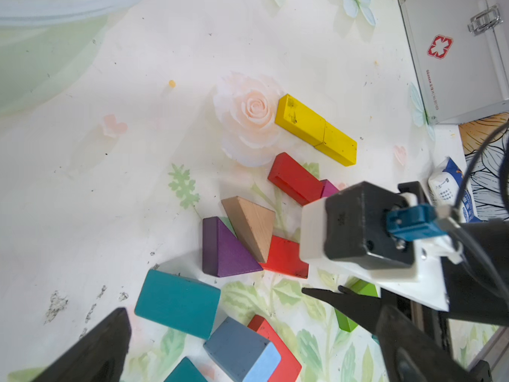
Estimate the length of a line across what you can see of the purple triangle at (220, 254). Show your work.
Physical size ≈ 3.8 cm
Endpoints: (202, 270), (238, 240)
Apparent size = √((238 − 202)² + (270 − 240)²) = 47 px
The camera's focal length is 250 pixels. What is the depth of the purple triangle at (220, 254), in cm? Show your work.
Distance from the camera = focal length × physical size ÷ apparent size = 250 × 3.8 ÷ 47 = 20.2 cm
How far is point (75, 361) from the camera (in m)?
0.069
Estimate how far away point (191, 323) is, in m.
0.166
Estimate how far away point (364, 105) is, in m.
0.384
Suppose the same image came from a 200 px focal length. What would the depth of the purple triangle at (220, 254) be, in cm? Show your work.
Distance from the camera = focal length × physical size ÷ apparent size = 200 × 3.8 ÷ 47 = 16.2 cm
